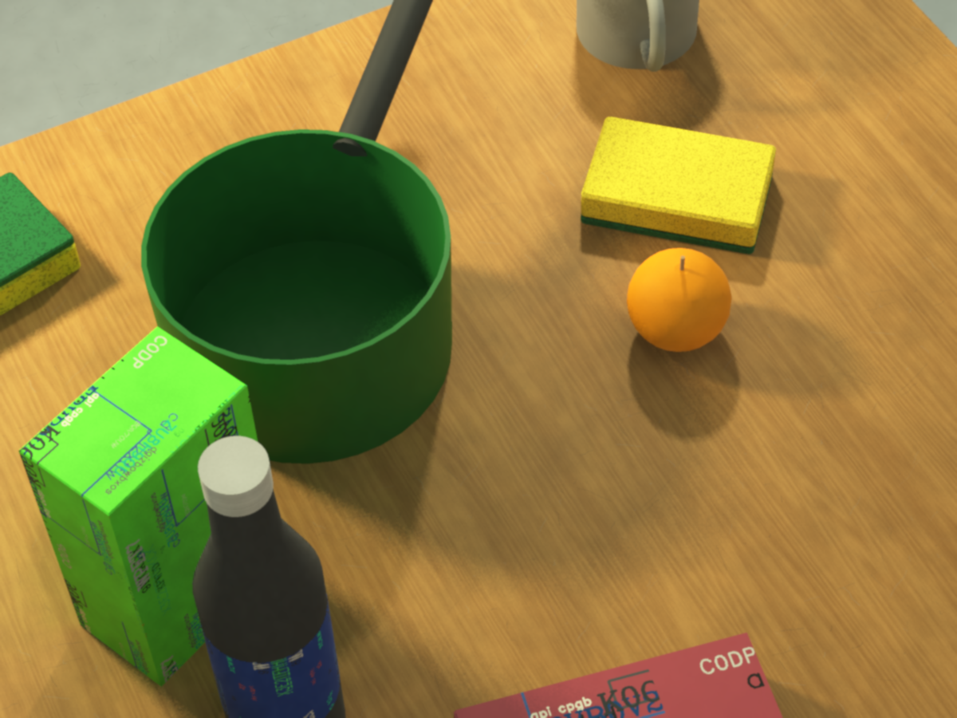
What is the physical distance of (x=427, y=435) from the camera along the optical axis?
1143mm

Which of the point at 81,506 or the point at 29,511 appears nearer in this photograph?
the point at 81,506

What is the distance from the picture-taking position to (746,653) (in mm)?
1020

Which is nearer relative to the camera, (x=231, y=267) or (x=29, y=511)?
(x=29, y=511)

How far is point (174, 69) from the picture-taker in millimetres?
2496

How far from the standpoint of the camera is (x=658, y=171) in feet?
4.02

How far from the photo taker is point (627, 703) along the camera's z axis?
1005mm

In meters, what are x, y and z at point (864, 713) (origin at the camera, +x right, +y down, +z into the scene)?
(0.197, 0.181, 1.031)

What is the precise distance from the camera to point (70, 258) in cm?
121.1

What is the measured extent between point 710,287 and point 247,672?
36.4 cm

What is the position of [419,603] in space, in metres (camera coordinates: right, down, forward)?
(-0.032, 0.130, 1.076)

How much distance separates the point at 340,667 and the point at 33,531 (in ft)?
0.63

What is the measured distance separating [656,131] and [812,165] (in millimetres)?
102

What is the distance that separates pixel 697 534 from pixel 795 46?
387 millimetres

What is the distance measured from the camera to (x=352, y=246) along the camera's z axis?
122.5cm

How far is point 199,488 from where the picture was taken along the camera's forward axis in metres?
0.98

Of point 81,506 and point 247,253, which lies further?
point 247,253
